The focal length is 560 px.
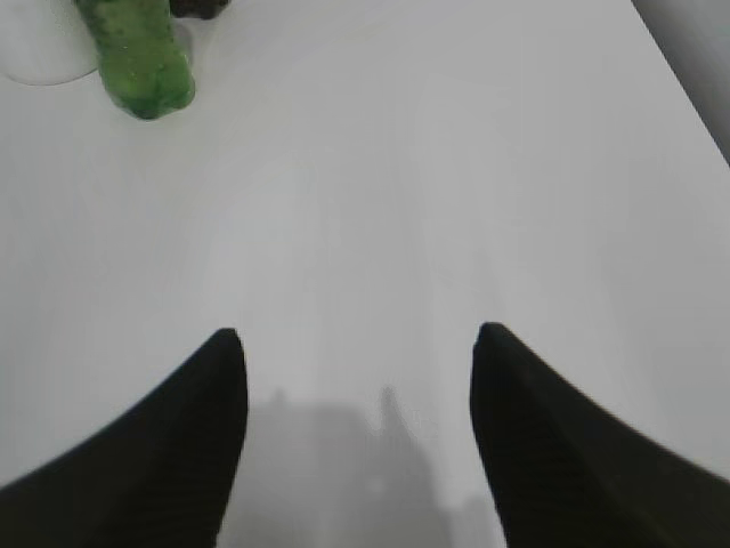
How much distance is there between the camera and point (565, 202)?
0.366 meters

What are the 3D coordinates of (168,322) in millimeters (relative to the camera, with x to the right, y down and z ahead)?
(-109, 38, 307)

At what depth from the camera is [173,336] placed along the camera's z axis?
30.3 cm

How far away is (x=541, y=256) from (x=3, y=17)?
39.0 cm

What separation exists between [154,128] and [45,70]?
0.099 metres

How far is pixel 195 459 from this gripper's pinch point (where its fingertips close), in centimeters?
4.3

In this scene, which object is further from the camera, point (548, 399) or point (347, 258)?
point (347, 258)

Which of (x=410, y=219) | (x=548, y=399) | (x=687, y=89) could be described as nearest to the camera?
(x=548, y=399)

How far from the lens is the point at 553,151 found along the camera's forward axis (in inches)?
15.43

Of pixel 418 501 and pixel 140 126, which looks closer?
pixel 418 501

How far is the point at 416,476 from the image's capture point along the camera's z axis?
0.879ft

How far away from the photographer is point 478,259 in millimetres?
338

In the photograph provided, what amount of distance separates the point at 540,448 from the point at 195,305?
0.260 metres

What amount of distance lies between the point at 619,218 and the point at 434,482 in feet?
0.679

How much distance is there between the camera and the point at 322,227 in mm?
347

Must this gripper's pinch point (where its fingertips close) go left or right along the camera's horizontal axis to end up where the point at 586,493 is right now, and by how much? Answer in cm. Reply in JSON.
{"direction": "right", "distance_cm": 2.7}

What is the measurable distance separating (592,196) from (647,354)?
111 millimetres

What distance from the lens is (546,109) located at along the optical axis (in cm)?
41.6

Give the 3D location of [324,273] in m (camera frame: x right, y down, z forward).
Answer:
(-0.025, 0.012, 0.329)

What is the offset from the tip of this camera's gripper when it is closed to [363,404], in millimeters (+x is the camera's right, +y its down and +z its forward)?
(-1, 52, 165)

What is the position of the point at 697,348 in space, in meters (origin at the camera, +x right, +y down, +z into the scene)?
(0.182, 0.053, 0.312)

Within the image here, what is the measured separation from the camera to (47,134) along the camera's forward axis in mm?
383

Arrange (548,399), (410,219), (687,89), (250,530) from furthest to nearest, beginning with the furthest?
1. (687,89)
2. (410,219)
3. (250,530)
4. (548,399)

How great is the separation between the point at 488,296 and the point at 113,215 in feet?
0.764

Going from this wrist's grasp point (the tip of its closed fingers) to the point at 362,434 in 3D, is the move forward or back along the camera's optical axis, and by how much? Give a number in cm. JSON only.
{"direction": "forward", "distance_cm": 15.6}

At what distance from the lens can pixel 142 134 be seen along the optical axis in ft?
1.275

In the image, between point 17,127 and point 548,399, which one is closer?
point 548,399
